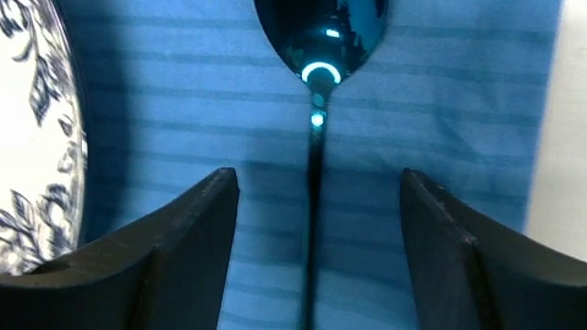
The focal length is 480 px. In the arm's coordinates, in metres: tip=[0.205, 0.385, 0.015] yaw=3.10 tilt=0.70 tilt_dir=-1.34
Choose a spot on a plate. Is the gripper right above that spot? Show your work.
Plate: pixel (7, 133)
Spot straight below the gripper: (320, 176)
Error right in the image: about -0.113 m
Error up in the image: about 0.010 m
Image right, in the arm's axes = (cos(yaw), sin(yaw)) = (cos(3.10), sin(3.10)) = (-0.999, 0.042)
Image up, in the arm's axes = (-sin(yaw), cos(yaw)) = (-0.042, -0.999)
Move = error right * image right + error up * image up = -0.113 * (-0.999, 0.042) + 0.010 * (-0.042, -0.999) = (0.112, -0.015) m
Goal = tip + move = (0.205, 0.385) + (0.112, -0.015) = (0.317, 0.370) m
Distance to move = sqrt(0.112^2 + (-0.015)^2) = 0.113 m
Lined up (within 0.02 m)? 0.113 >= 0.02, so no
